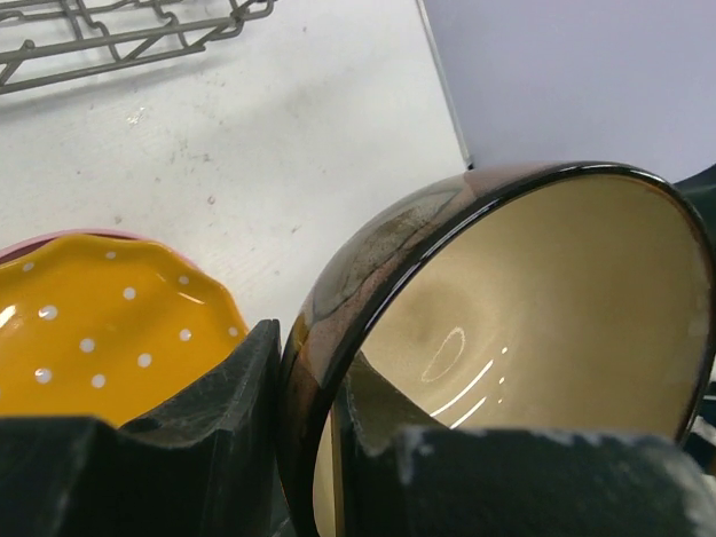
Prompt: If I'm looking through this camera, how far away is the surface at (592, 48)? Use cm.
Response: 61.9

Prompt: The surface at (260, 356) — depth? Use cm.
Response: 10.8

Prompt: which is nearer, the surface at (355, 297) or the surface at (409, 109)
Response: surface at (355, 297)

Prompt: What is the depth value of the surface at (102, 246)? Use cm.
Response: 27.5

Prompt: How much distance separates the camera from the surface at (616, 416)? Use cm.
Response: 16.7

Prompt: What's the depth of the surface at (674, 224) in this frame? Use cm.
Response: 13.3

